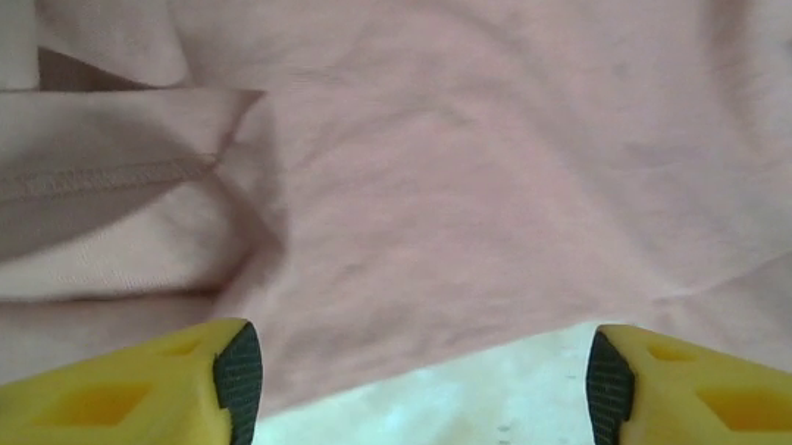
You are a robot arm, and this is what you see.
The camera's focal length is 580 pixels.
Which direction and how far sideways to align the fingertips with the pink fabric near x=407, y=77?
0.6 centimeters to the left
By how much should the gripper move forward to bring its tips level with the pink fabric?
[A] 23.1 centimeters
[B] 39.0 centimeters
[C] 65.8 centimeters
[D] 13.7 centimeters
D
